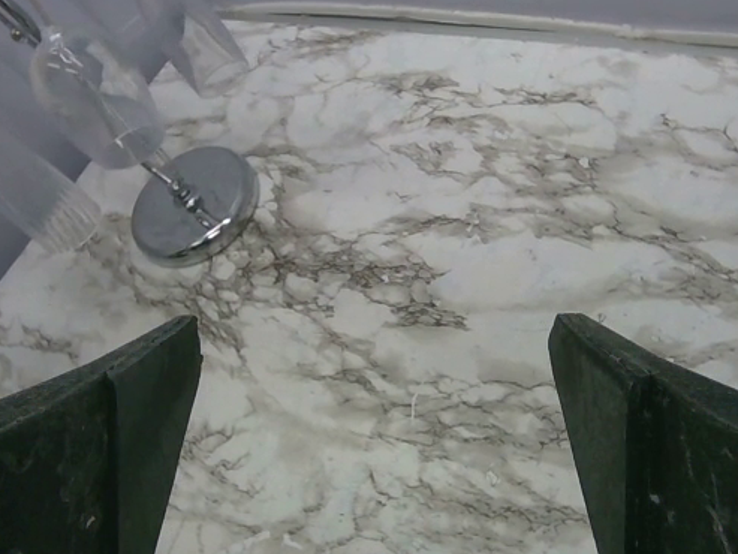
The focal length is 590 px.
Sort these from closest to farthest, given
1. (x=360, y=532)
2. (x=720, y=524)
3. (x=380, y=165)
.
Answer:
1. (x=720, y=524)
2. (x=360, y=532)
3. (x=380, y=165)

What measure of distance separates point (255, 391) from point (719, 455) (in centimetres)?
47.1

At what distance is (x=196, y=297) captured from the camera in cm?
58.9

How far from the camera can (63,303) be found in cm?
64.9

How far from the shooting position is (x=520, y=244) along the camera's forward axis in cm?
49.4

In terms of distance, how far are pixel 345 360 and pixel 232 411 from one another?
0.107 m

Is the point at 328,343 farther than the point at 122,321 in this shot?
No

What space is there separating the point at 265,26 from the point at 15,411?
2.538ft

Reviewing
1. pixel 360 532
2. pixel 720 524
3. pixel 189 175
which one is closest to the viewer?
pixel 720 524

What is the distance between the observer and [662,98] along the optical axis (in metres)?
0.515

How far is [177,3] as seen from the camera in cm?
49.0

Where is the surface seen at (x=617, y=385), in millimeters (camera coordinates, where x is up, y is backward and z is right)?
(-20, -104, 45)

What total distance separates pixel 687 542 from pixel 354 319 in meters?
0.437

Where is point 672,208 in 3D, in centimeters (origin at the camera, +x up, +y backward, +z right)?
(5.5, -46.2, 24.7)

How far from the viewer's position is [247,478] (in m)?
0.480

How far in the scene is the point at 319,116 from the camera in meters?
0.655

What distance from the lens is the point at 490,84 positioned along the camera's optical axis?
593 mm

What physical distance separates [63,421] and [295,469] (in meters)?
0.399

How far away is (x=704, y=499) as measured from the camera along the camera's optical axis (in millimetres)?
76

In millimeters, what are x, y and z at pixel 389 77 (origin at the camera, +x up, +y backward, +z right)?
(223, -648, 23)

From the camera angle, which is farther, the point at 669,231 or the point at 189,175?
the point at 189,175

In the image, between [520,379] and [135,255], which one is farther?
[135,255]

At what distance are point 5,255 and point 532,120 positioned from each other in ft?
2.100
